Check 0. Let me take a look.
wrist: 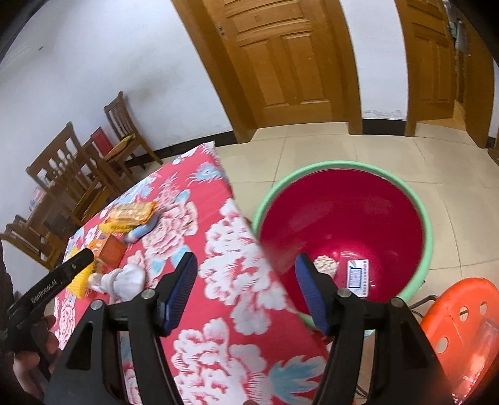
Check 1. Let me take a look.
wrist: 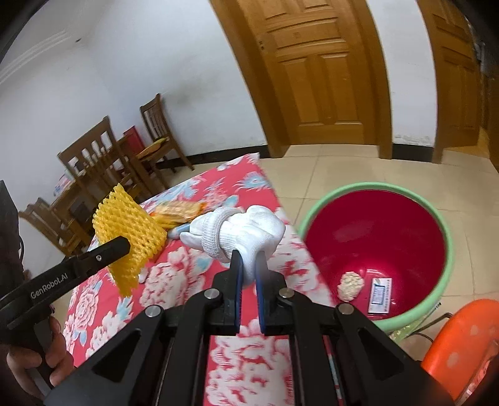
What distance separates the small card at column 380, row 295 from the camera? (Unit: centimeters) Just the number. 32.4
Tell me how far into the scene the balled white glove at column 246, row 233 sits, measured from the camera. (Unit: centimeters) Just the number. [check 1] 12.5
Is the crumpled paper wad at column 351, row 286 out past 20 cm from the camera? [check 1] Yes
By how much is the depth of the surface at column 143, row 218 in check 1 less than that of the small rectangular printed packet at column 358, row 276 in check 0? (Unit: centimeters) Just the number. 18.0
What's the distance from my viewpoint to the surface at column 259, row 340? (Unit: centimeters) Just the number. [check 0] 14.2
